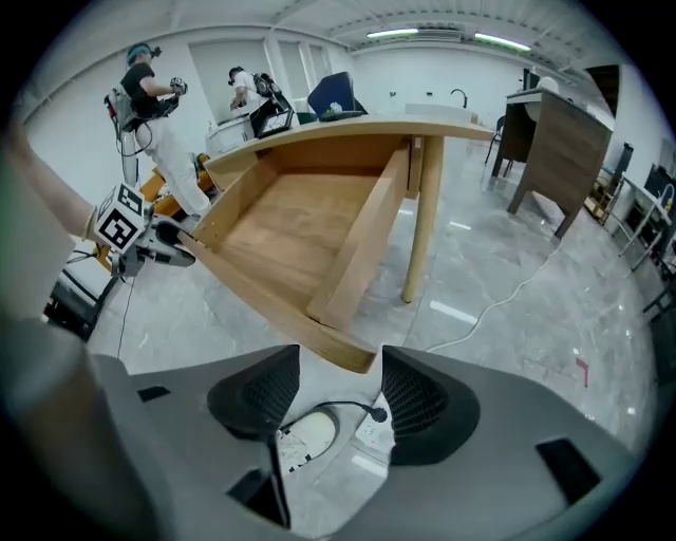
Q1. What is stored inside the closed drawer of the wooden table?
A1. The drawer isn't closed; it is pulled open and looks empty.

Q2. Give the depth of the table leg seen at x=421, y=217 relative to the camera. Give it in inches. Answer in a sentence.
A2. The distance between the camera and the table leg seen at x=421, y=217 comes out to 11 inches.

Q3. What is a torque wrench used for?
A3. It is used to tighten a bolt or nut to a specific torque.

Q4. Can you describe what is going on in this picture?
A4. A wooden drawer has been pulled open from a table in a bright white room with a shiny floor. A gripper with black-and-white square markers is at the drawer's left side, and dark gripper fingers fill the bottom of the view. Two people wearing gear stand in the background on the left.

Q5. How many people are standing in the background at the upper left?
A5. Two people

